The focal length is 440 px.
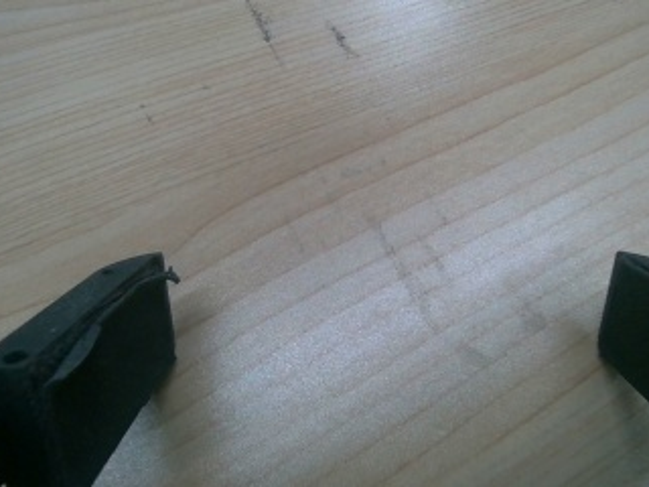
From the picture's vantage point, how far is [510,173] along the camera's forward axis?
4.57 inches

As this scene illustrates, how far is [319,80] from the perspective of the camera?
133 mm

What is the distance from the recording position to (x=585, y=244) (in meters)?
0.107

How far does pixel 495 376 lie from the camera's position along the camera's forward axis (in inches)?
3.70

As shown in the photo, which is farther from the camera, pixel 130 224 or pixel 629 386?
pixel 130 224

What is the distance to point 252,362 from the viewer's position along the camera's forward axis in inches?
3.84

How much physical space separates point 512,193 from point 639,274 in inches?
1.76

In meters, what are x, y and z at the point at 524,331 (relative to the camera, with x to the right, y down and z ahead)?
(0.045, 0.020, 0.098)

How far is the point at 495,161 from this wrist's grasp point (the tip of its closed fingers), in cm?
4.5

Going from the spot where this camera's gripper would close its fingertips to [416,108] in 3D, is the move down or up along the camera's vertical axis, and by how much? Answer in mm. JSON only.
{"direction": "up", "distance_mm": 47}

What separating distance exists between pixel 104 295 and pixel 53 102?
0.092m

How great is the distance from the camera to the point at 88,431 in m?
0.065

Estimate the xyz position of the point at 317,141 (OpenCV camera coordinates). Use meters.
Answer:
(-0.002, -0.029, 0.123)

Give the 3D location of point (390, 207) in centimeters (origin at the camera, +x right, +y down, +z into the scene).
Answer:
(1.7, -0.9, 11.3)

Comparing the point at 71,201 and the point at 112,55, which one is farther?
the point at 112,55

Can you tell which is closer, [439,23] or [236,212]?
[236,212]

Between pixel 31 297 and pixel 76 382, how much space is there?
2.28 inches

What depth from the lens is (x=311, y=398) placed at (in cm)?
9.4

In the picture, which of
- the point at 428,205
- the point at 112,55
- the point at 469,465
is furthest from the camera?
the point at 112,55

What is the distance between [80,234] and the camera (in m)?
0.114

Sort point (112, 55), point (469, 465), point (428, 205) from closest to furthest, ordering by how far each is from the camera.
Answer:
1. point (469, 465)
2. point (428, 205)
3. point (112, 55)

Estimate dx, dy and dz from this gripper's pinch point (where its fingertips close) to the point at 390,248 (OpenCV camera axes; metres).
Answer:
(0.003, -0.006, -0.005)

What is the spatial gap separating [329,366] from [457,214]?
0.163ft

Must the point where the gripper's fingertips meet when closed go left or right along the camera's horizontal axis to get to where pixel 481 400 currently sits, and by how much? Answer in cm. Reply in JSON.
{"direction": "right", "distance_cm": 2.0}

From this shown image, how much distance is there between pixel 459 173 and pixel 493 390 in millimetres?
56

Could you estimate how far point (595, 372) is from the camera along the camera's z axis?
0.094m

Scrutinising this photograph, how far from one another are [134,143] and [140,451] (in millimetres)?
80
